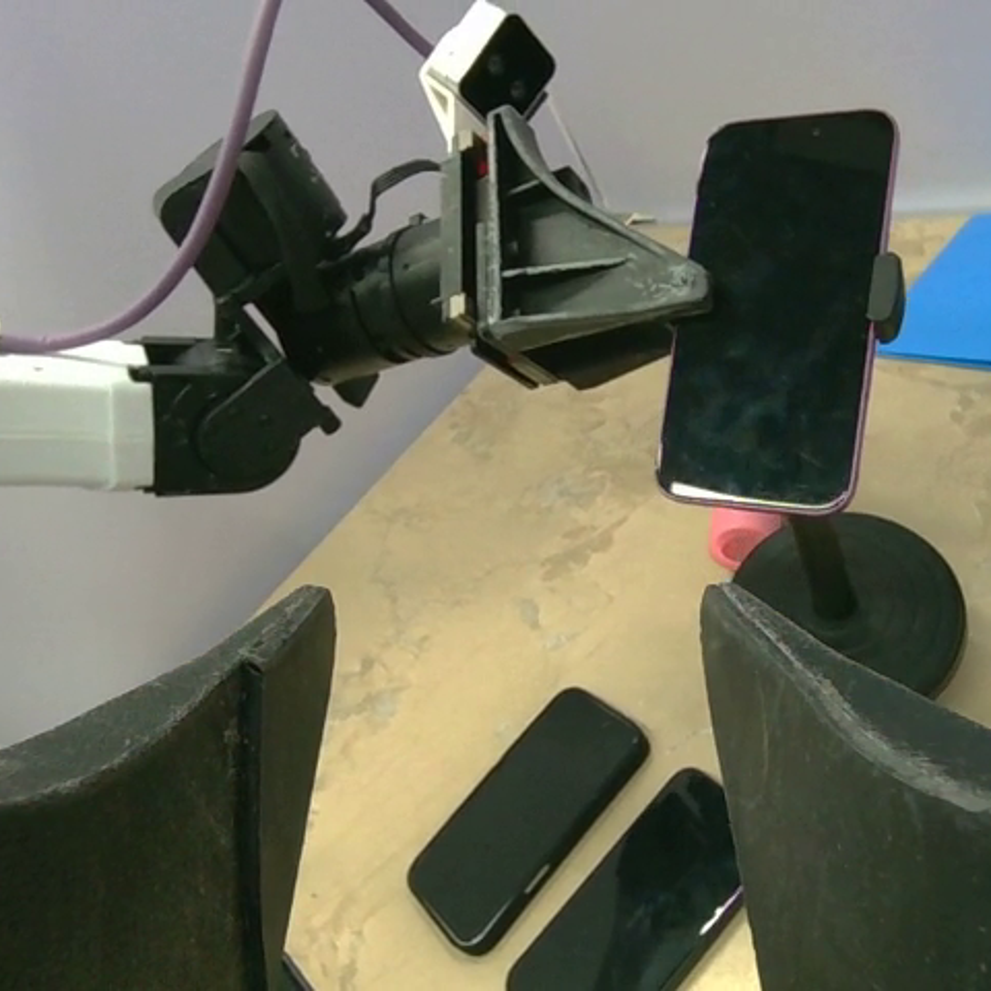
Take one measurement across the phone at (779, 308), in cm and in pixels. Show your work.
Real size ≈ 14.2 cm
Endpoints: (751, 506), (807, 115)
Size in pixels = √((807 − 751)² + (506 − 115)²) = 395 px
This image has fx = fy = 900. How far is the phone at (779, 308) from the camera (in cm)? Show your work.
Depth = focal length × real size / size in pixels = 900 × 14.2 / 395 = 32.4 cm
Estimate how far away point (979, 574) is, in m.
0.470
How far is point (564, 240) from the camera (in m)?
0.351
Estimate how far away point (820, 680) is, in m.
0.100
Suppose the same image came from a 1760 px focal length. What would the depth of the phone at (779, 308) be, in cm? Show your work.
Depth = focal length × real size / size in pixels = 1760 × 14.2 / 395 = 63.3 cm
